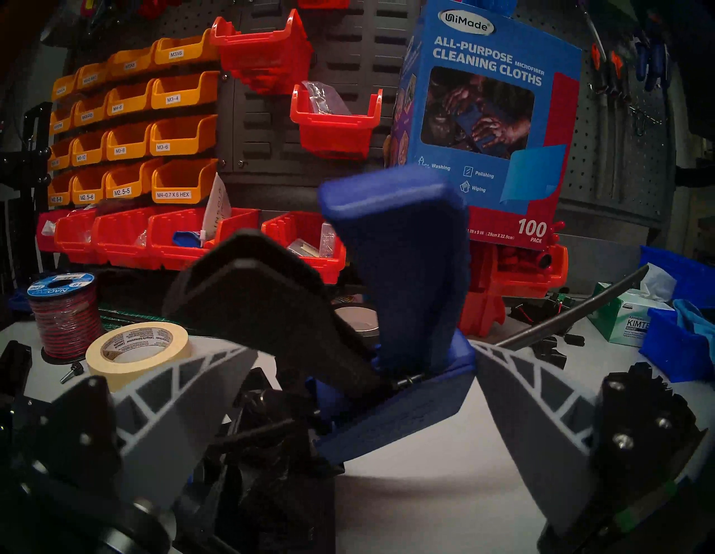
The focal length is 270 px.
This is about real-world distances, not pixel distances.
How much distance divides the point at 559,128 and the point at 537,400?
12.35 inches

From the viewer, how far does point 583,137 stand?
0.422 metres

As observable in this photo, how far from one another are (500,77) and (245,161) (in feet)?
1.344

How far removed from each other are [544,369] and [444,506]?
0.521 ft

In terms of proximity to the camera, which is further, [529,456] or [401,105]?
[401,105]

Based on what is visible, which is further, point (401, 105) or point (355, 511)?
point (401, 105)

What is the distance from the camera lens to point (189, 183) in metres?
0.460

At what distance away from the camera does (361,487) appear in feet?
0.575

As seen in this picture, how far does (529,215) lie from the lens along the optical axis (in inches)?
11.00

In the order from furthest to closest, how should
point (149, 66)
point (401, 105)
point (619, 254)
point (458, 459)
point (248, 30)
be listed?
point (619, 254) > point (248, 30) > point (149, 66) > point (401, 105) > point (458, 459)

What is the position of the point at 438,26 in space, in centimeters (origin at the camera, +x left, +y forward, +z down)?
(-8.2, 21.7, -23.5)

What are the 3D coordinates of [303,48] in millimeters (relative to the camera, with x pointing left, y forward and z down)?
(70, 348, -325)

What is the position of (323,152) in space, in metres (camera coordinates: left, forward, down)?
(0.039, 0.357, -0.165)

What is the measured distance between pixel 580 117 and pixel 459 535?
2.098ft

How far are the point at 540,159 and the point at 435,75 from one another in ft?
0.458

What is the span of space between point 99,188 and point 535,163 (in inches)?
27.60

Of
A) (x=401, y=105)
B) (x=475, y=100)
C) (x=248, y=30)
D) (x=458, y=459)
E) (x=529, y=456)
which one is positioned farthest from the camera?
(x=248, y=30)

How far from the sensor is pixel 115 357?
0.278 meters

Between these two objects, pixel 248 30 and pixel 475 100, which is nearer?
pixel 475 100

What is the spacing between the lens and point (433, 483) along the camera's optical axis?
0.586ft

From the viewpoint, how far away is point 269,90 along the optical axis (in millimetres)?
391

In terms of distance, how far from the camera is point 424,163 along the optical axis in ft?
0.869

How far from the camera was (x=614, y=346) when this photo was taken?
368 millimetres
